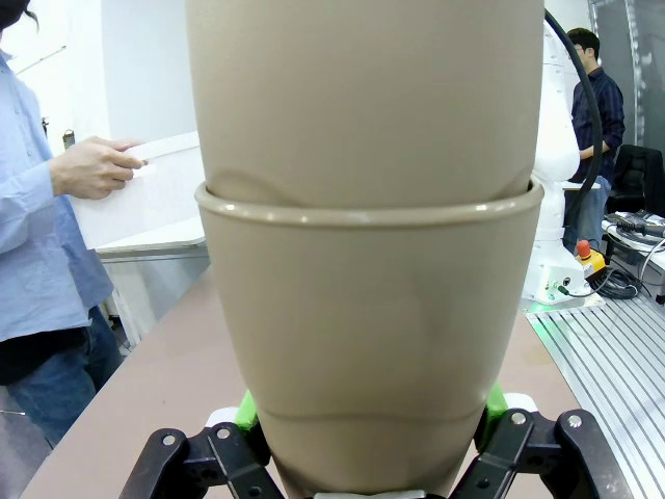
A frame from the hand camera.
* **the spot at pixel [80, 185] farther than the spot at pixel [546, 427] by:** 36.8 cm.
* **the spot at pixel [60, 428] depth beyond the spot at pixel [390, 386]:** 46.0 cm.
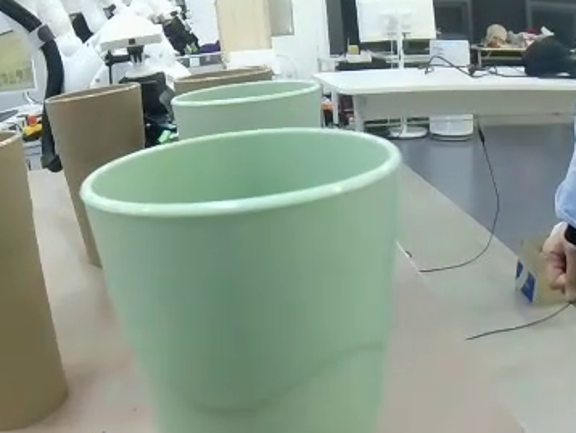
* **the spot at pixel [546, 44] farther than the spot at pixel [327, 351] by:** 178.2 cm.
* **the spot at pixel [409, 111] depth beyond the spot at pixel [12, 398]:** 144.2 cm.
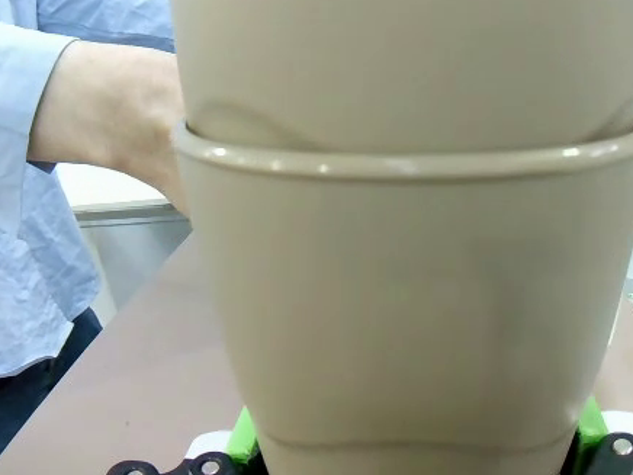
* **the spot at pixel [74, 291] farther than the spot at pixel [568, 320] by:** 57.0 cm.
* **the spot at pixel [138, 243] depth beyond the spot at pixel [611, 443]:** 210.9 cm.
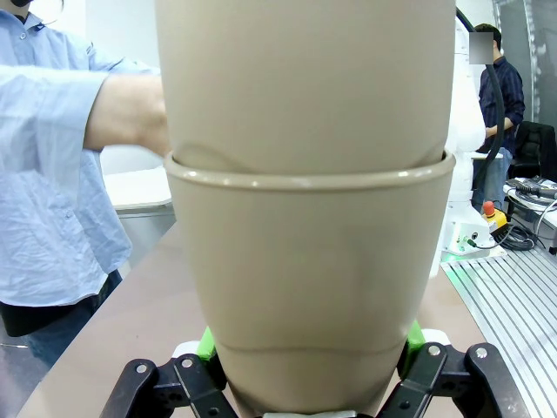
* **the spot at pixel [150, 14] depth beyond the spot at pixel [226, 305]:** 211.2 cm.
